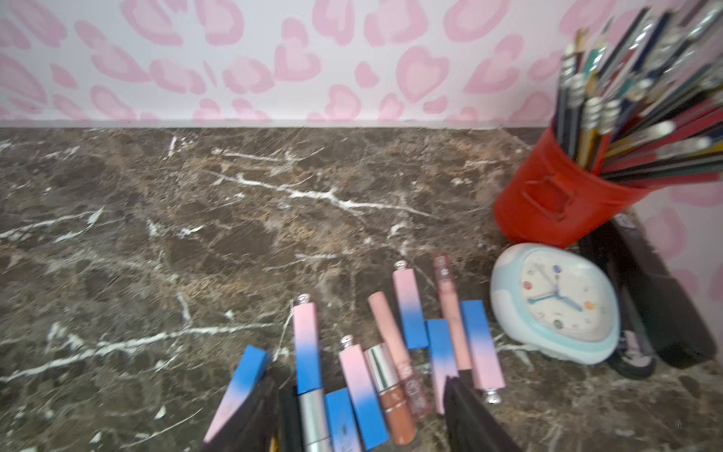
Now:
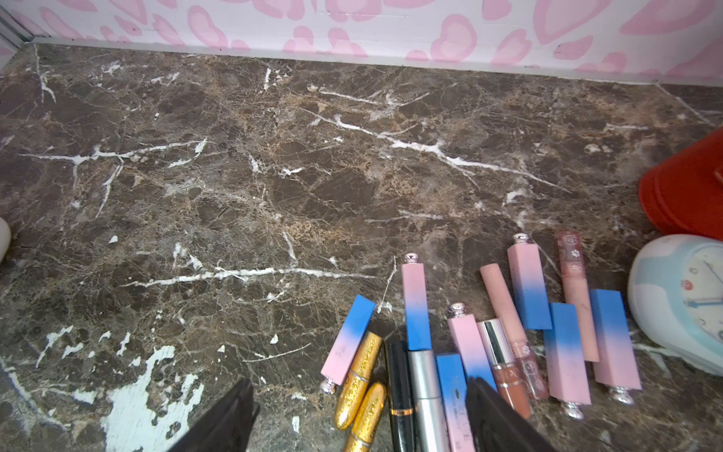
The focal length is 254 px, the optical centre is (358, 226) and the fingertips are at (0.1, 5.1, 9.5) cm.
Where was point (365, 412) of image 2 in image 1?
out of view
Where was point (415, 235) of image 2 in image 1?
[311, 276]
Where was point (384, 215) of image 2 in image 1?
[282, 261]
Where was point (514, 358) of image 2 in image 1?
[398, 380]
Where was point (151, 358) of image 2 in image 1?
out of view
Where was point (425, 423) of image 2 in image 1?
out of view
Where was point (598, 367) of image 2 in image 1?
[473, 374]
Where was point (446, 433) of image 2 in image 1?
out of view
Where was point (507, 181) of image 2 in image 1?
[390, 216]
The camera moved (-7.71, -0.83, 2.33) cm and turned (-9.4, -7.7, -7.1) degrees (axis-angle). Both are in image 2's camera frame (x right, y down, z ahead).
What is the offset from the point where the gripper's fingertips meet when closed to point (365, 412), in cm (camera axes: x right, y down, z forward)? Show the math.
In image 1: out of view, so can't triangulate
Depth ≈ 20.6 cm
Right of the camera ≈ 0.6 cm
Down from the camera ≈ 14.1 cm
Offset = (right, down, depth) - fingertips = (0.6, 14.1, 20.6) - (0.1, 5.1, 9.5) = (0.5, 9.0, 11.1) cm
Between the fingers? no
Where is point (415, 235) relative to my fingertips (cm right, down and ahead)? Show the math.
In image 1: (311, 276)
Lens distortion: small
Without the rotation = (311, 276) rotated by (9.4, 7.7, 7.1) degrees = (343, 229)
Shift in x = 343 - 415 = -72 px
Pixels from centre = 343 - 358 = -15 px
Depth = (focal length * move right - pixels from centre * move ahead) / shift = (254 * (-7.71) - (-15) * 2.33) / (-72) = (-1958.34 - (-34.95)) / (-72) = -1923.39 / (-72) = 26.7 cm
Right of the camera = (x - centre x) * depth / focal length = (415 - 358) * 26.7 / 254 = 6.0 cm
Down from the camera = (y - centre y) * depth / focal length = (235 - 226) * 26.7 / 254 = 0.9 cm
Offset = (right, down, depth) - fingertips = (6.0, 0.9, 26.7) - (0.1, 5.1, 9.5) = (5.9, -4.2, 17.2) cm
Between the fingers? no
